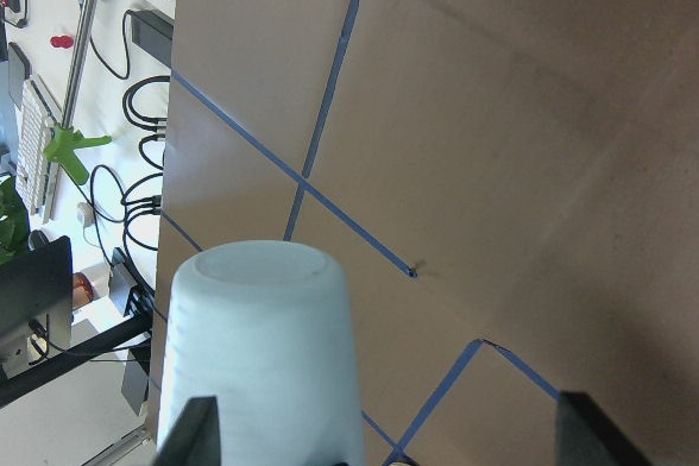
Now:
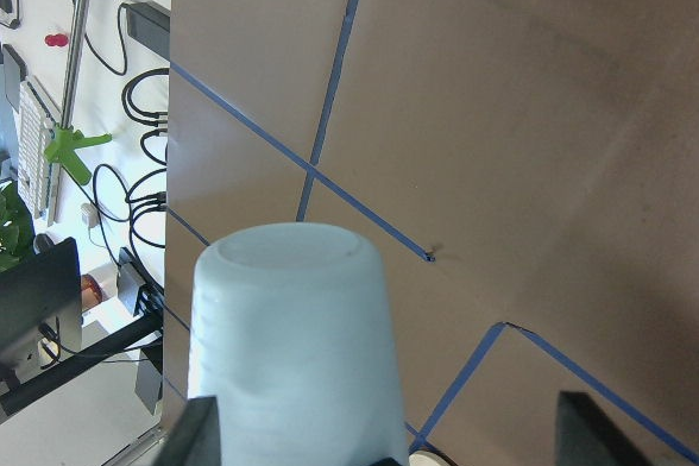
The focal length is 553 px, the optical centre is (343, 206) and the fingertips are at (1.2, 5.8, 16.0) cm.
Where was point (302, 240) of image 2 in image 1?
[273, 258]
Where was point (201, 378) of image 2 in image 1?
[173, 382]
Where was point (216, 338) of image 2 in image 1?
[189, 345]
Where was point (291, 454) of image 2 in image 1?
[252, 455]
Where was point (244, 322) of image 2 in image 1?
[214, 332]
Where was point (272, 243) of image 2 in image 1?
[248, 257]
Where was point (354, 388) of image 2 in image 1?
[316, 394]
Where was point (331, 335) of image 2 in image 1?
[295, 345]
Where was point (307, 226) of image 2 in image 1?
[280, 244]
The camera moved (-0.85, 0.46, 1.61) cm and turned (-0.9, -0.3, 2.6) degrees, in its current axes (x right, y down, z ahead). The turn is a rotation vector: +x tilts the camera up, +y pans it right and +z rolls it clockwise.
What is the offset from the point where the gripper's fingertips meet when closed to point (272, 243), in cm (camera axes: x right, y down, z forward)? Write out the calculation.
Same point in image 1: (248, 257)
Lens distortion: small
Without the rotation = (248, 257) rotated by (0.9, 0.3, -2.6) degrees = (253, 252)
Shift in x = 253 - 272 = -19 px
Pixels from centre = 253 - 343 = -90 px
Depth = (focal length × move right - pixels from centre × move ahead) / shift = (553 × (-0.85) - (-90) × 1.61) / (-19) = (-470.05 - (-144.9)) / (-19) = -325.15 / (-19) = 17.1 cm
Right of the camera = (x - centre x) × depth / focal length = (272 - 343) × 17.1 / 553 = -2.2 cm
Down from the camera = (y - centre y) × depth / focal length = (243 - 206) × 17.1 / 553 = 1.1 cm
Offset = (right, down, depth) - fingertips = (-2.2, 1.1, 17.1) - (1.2, 5.8, 16.0) = (-3.4, -4.7, 1.1) cm
Is that point where the fingertips would close? no
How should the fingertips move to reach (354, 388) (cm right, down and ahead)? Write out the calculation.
Same point in image 1: (316, 394)
Lens distortion: small
Without the rotation = (316, 394) rotated by (0.9, 0.3, -2.6) degrees = (327, 385)
Shift in x = 327 - 354 = -27 px
Pixels from centre = 327 - 343 = -16 px
Depth = (focal length × move right - pixels from centre × move ahead) / shift = (553 × (-0.85) - (-16) × 1.61) / (-27) = (-470.05 - (-25.76)) / (-27) = -444.29 / (-27) = 16.5 cm
Right of the camera = (x - centre x) × depth / focal length = (354 - 343) × 16.5 / 553 = 0.3 cm
Down from the camera = (y - centre y) × depth / focal length = (388 - 206) × 16.5 / 553 = 5.4 cm
Offset = (right, down, depth) - fingertips = (0.3, 5.4, 16.5) - (1.2, 5.8, 16.0) = (-0.9, -0.4, 0.5) cm
Is that point where the fingertips would close? yes
